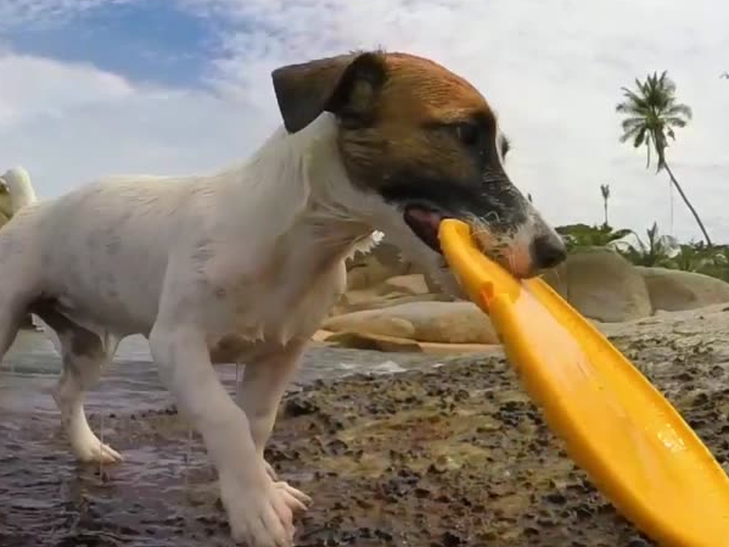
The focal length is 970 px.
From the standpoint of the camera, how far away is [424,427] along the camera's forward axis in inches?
197

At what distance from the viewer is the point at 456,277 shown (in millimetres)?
2841

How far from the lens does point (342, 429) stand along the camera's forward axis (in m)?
5.35

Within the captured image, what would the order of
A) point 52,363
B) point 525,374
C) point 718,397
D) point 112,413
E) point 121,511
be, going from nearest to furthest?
point 525,374, point 121,511, point 718,397, point 112,413, point 52,363

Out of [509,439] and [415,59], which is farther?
[509,439]

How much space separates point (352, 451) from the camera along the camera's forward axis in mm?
4754

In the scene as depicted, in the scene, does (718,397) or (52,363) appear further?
(52,363)

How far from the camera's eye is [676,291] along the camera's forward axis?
23.5 metres

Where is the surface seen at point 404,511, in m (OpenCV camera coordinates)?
(0.14, 0.85, 3.53)

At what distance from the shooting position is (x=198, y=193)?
3.74 metres

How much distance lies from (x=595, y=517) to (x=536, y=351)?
0.71 metres

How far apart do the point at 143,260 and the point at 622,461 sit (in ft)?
6.85

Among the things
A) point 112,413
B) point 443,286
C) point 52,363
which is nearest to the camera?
point 443,286

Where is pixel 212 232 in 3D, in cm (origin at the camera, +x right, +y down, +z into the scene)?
(-54, -15, 343)

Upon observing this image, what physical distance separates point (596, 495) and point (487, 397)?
2.25 metres

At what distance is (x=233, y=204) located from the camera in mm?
3476

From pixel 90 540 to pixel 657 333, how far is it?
5611 millimetres

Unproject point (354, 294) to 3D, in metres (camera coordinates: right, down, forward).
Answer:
(-0.29, 0.56, 26.58)

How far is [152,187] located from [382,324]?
12149 millimetres

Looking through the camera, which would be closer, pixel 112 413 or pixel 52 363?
pixel 112 413

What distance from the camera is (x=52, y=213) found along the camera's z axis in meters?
4.40

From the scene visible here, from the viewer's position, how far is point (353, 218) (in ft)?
10.7

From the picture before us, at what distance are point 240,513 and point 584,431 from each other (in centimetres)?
114
